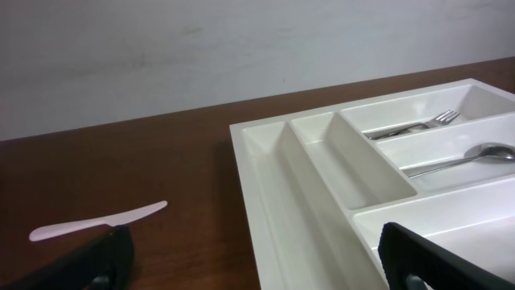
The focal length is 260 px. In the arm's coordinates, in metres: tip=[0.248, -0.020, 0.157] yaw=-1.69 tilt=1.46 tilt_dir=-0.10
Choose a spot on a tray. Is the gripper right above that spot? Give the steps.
Tray: at (327, 188)
Where the gripper would land: below the image
Gap right in the image ≈ 0.060 m
Gap up in the image ≈ 0.148 m
Image right, in the arm's axes = (cos(yaw), sin(yaw)) = (cos(-1.69), sin(-1.69)) = (-0.119, -0.993)
Image up, in the arm's axes = (-sin(yaw), cos(yaw)) = (0.993, -0.119)
Move = gap right · image right + gap up · image up = 0.060 · (-0.119, -0.993) + 0.148 · (0.993, -0.119) = (0.140, -0.077) m
Goal = tip + move = (0.248, -0.020) + (0.140, -0.077) = (0.388, -0.097) m
Distance to move = √(0.140² + (-0.077)²) = 0.160 m
Lined up (within 0.02 m)? 0.160 ≥ 0.02, so no
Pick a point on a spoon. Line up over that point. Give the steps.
Spoon: at (497, 151)
Where the gripper would land: below the image
Gap right in the image ≈ 0.305 m
Gap up in the image ≈ 0.229 m
Image right, in the arm's axes = (cos(yaw), sin(yaw)) = (cos(-1.69), sin(-1.69)) = (-0.119, -0.993)
Image up, in the arm's axes = (-sin(yaw), cos(yaw)) = (0.993, -0.119)
Move = gap right · image right + gap up · image up = 0.305 · (-0.119, -0.993) + 0.229 · (0.993, -0.119) = (0.191, -0.330) m
Goal = tip + move = (0.248, -0.020) + (0.191, -0.330) = (0.439, -0.350) m
Distance to move = √(0.191² + (-0.330)²) = 0.381 m
Already lined up (within 0.02 m)? 0.381 ≥ 0.02, so no
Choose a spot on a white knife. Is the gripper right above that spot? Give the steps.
White knife: at (47, 232)
Where the gripper would land: below the image
Gap right in the image ≈ -0.297 m
Gap up in the image ≈ 0.159 m
Image right, in the arm's axes = (cos(yaw), sin(yaw)) = (cos(-1.69), sin(-1.69)) = (-0.119, -0.993)
Image up, in the arm's axes = (-sin(yaw), cos(yaw)) = (0.993, -0.119)
Move = gap right · image right + gap up · image up = -0.297 · (-0.119, -0.993) + 0.159 · (0.993, -0.119) = (0.193, 0.276) m
Goal = tip + move = (0.248, -0.020) + (0.193, 0.276) = (0.441, 0.256) m
Distance to move = √(0.193² + 0.276²) = 0.337 m
Lined up (within 0.02 m)? 0.337 ≥ 0.02, so no
